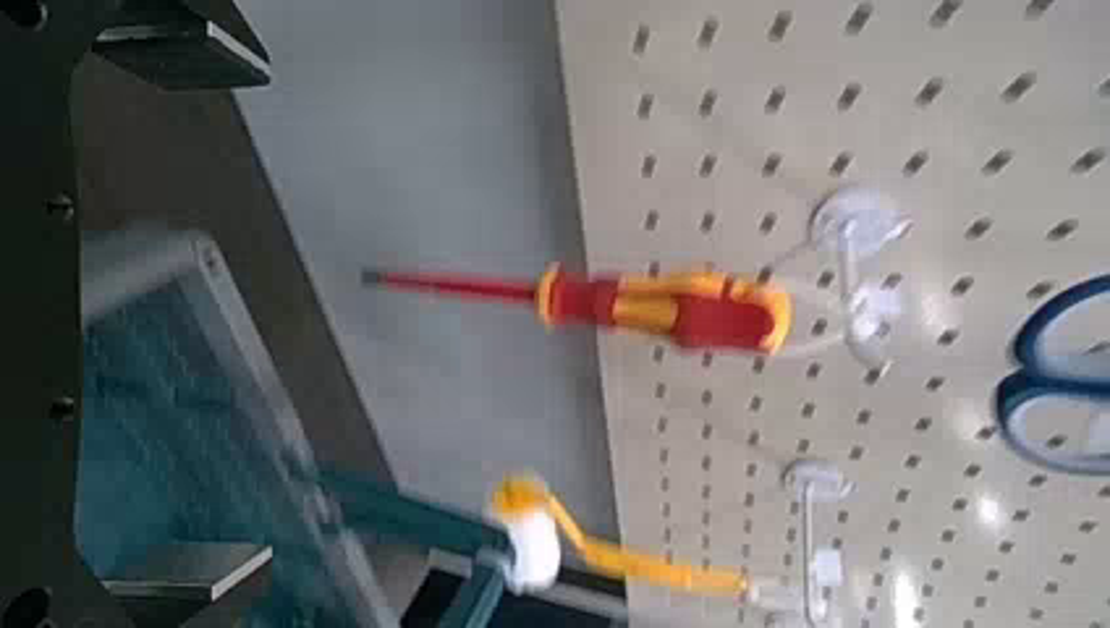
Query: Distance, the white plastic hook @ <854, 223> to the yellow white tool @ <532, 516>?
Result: Roughly 232mm in a straight line.
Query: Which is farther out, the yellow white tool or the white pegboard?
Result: That's the yellow white tool.
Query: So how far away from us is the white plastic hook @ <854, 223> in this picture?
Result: That's 261mm.
